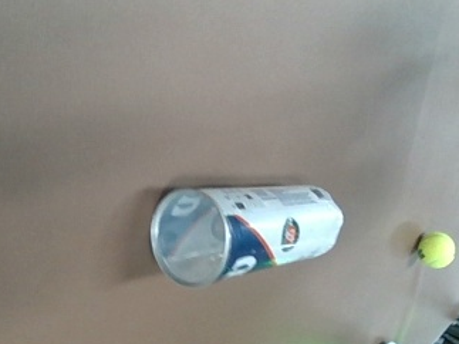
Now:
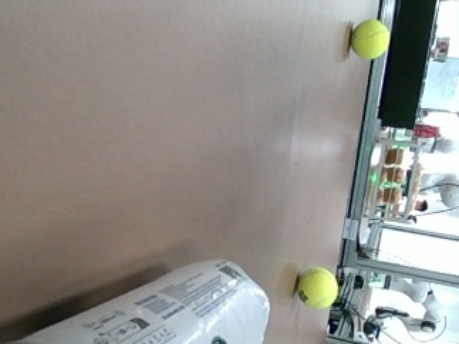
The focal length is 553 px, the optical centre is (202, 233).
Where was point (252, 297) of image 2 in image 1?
[327, 209]
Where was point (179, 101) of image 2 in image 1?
[304, 83]
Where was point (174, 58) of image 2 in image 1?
[302, 56]
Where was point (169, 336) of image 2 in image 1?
[262, 206]
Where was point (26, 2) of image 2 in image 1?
[216, 34]
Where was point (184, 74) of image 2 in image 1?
[309, 66]
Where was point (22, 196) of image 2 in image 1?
[201, 126]
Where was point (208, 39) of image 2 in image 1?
[332, 42]
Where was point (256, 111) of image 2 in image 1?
[376, 91]
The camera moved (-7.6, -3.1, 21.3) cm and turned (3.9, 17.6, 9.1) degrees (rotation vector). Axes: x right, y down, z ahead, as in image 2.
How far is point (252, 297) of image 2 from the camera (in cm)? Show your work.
Same point in image 1: (327, 209)
Lens distortion: small
Corrected for the turn = (327, 209) rotated by (-3.9, -17.6, -9.1) degrees = (153, 241)
Disparity in x = 153 - 252 = -99 px
Pixels from centre = 153 - 202 = -49 px
Depth = (focal length · move right - pixels from centre · move ahead) / disparity = (553 · (-7.6) - (-49) · 21.3) / (-99) = (-4202.8 - (-1043.7)) / (-99) = -3159.1 / (-99) = 31.9 cm
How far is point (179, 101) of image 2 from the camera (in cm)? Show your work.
Same point in image 1: (304, 83)
Lens distortion: small
Corrected for the turn = (304, 83) rotated by (-3.9, -17.6, -9.1) degrees = (111, 123)
Disparity in x = 111 - 179 = -68 px
Pixels from centre = 111 - 202 = -91 px
Depth = (focal length · move right - pixels from centre · move ahead) / disparity = (553 · (-7.6) - (-91) · 21.3) / (-68) = (-4202.8 - (-1938.3)) / (-68) = -2264.5 / (-68) = 33.3 cm
